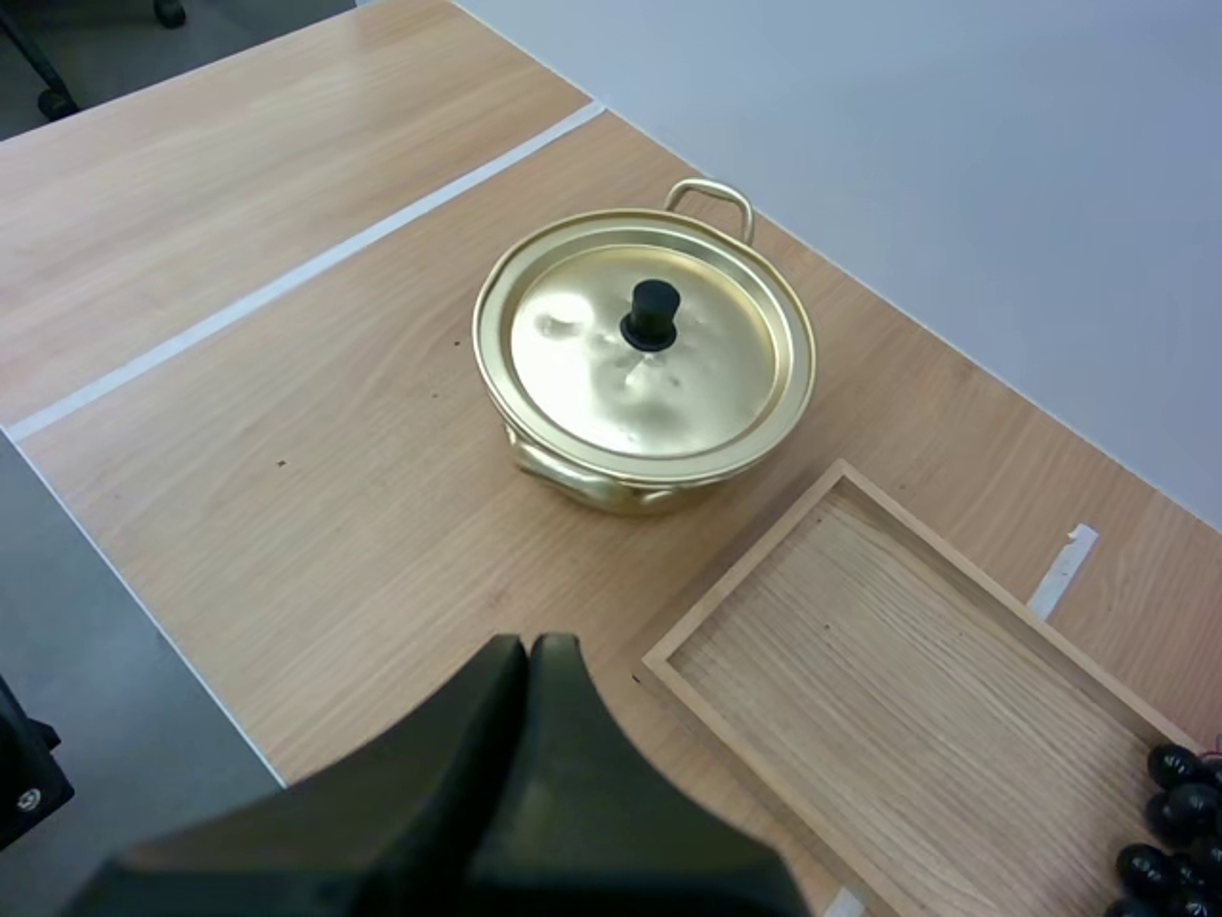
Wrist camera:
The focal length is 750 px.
Operator: If a tracker's offset is estimated x minus true x (rightward positive), and it put the estimate on the black knob when the truth was the grapes near <1173, 841>, is the offset positive or negative?
Robot: negative
Operator: Suppose the grapes near <1173, 841> gets towed away from the black knob. Which side of the grapes near <1173, 841> is at the back, left or right?
Robot: left
